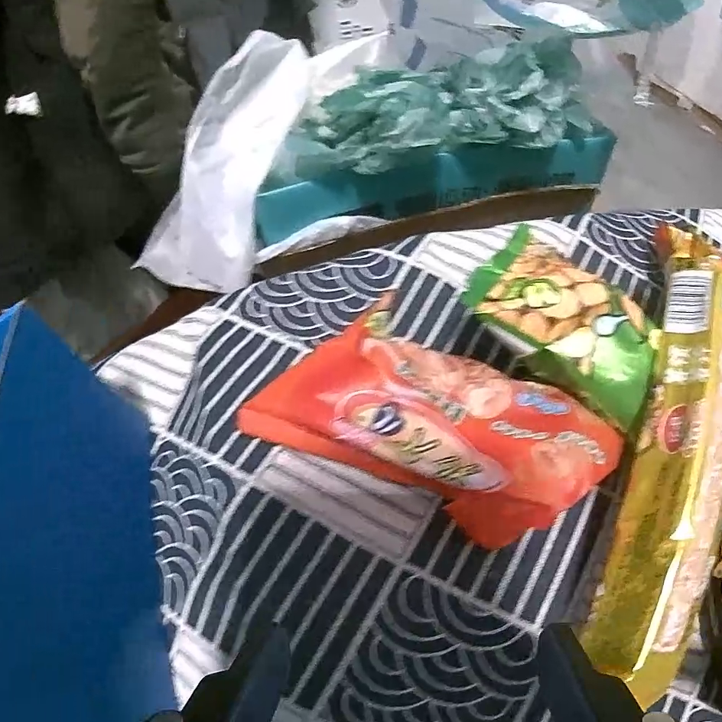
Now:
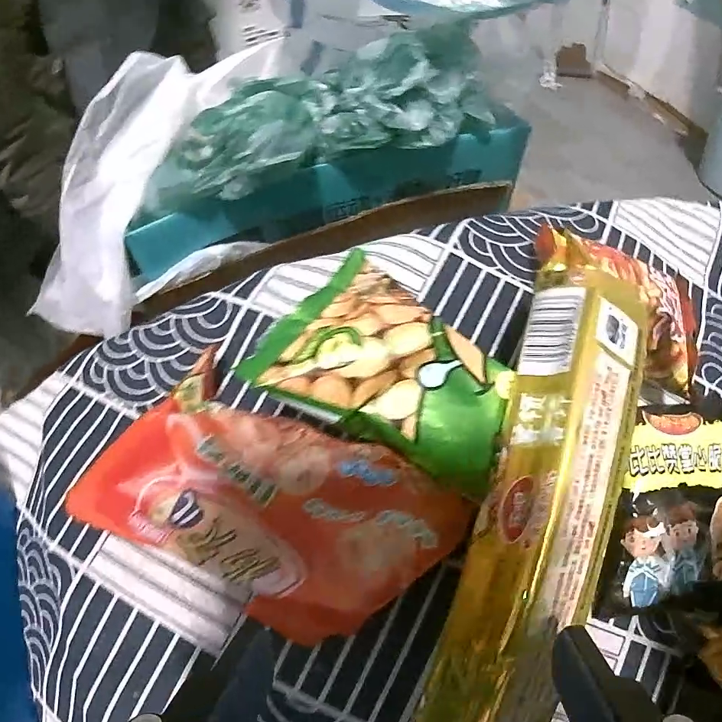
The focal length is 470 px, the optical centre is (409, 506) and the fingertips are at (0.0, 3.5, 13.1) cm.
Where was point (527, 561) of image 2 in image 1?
[690, 464]
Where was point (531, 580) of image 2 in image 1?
[693, 478]
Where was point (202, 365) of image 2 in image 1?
[385, 305]
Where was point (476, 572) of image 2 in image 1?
[644, 477]
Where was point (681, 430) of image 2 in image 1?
out of view
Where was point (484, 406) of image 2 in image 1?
[642, 353]
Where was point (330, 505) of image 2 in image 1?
[514, 426]
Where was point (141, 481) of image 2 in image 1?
[339, 393]
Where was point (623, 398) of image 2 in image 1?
out of view
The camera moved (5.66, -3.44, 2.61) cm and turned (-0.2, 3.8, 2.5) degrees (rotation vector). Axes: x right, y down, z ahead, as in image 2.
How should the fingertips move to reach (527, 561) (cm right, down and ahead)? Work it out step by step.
Match in image 1: (690, 464)
Lens distortion: too large to triangulate
Depth ≈ 12.4 cm
Right of the camera = (x - centre x) * depth / focal length = (527 - 409) * 12.4 / 470 = 3.1 cm
Down from the camera = (y - centre y) * depth / focal length = (561 - 506) * 12.4 / 470 = 1.5 cm
Offset = (right, down, depth) - fingertips = (3.1, 1.5, 12.4) - (0.0, 3.5, 13.1) = (3.1, -2.0, -0.7) cm
If I closed now, would that point be between the fingertips? no
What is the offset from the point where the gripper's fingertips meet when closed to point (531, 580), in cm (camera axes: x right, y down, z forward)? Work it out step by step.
Match in image 1: (693, 478)
Lens distortion: too large to triangulate
Depth ≈ 12.4 cm
Right of the camera = (x - centre x) * depth / focal length = (531 - 409) * 12.4 / 470 = 3.2 cm
Down from the camera = (y - centre y) * depth / focal length = (580 - 506) * 12.4 / 470 = 2.0 cm
Offset = (right, down, depth) - fingertips = (3.2, 2.0, 12.4) - (0.0, 3.5, 13.1) = (3.2, -1.5, -0.7) cm
If I closed now, would that point be between the fingertips? maybe
